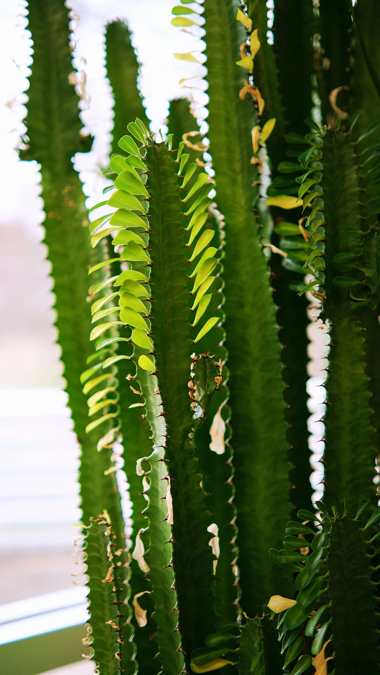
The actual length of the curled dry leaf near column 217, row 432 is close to 51 mm.
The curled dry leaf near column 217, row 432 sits 535 mm from the camera.
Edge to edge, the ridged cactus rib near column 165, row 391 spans 49 mm.
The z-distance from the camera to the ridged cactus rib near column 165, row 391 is 449 mm.
